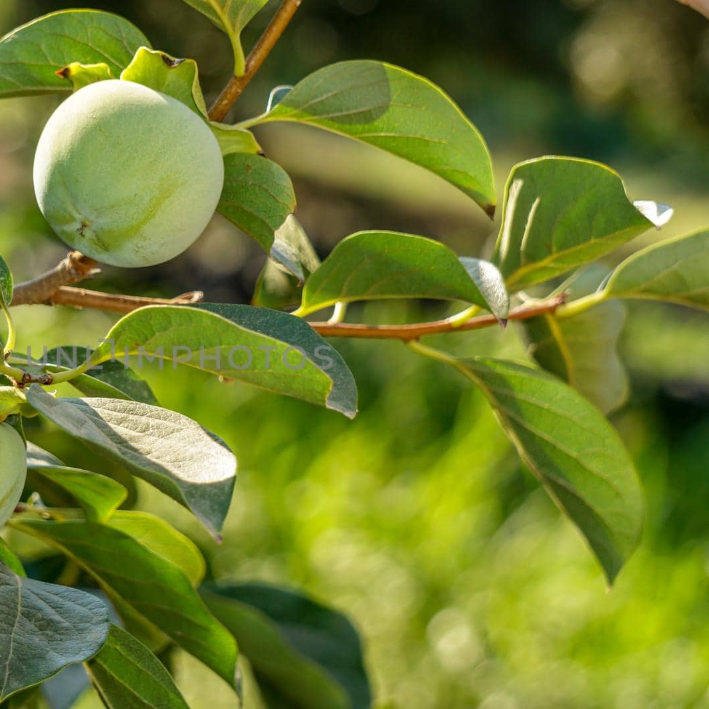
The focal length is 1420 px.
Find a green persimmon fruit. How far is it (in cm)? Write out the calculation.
Location: (127, 175)
Endpoints: (44, 125), (206, 221)
Span in the image = √((206 - 44)² + (221 - 125)²) = 188 px
True span ≈ 6.0 cm
Distance = focal length × true span / span in the image = 1420 × 6.0 / 188 = 45.3 cm
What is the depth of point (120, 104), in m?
0.452
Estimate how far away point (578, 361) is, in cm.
63.1
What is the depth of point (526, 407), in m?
0.561
